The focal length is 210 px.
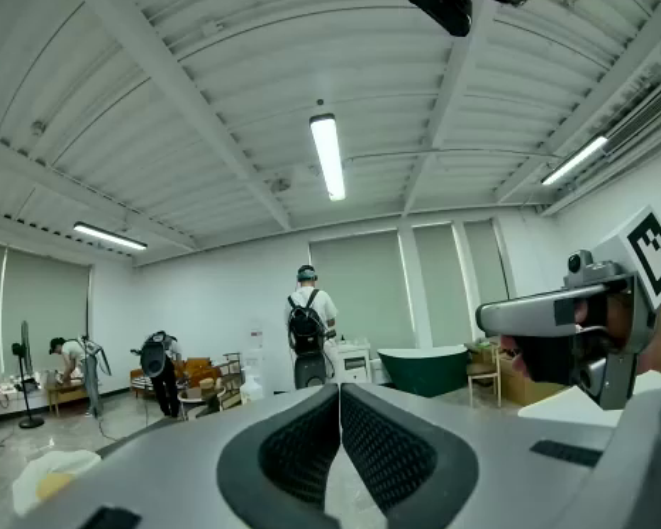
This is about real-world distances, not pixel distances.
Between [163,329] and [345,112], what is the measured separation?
16.605 ft

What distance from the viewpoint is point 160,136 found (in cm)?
159.2

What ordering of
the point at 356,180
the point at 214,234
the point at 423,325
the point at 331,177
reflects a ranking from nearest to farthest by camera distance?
the point at 331,177 → the point at 356,180 → the point at 423,325 → the point at 214,234

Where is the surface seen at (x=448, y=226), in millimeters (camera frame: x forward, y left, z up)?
(3832, -2288, 773)

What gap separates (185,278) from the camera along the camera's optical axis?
401.9cm

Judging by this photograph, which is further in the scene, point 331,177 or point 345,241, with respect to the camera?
point 345,241

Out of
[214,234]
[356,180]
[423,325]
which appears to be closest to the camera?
[356,180]

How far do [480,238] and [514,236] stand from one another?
2.511ft

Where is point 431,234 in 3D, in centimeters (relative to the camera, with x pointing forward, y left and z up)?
(381.3, -190.8, 58.4)

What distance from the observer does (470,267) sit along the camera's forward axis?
352.3 centimetres

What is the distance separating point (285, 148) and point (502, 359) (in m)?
3.445

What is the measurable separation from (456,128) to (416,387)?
324.2 centimetres

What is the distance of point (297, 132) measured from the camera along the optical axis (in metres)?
1.960

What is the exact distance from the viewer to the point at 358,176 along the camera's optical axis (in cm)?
281.6

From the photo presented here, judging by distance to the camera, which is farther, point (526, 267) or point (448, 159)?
point (526, 267)

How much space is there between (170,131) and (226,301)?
301.3 cm

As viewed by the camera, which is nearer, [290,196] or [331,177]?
[331,177]

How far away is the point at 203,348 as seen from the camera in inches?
142.77

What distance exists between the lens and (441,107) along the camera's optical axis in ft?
5.172

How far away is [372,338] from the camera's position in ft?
11.518

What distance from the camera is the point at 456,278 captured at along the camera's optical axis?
359.6cm

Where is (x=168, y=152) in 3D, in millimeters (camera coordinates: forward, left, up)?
(1801, 1672, 1192)

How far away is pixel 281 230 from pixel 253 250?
29.15 inches
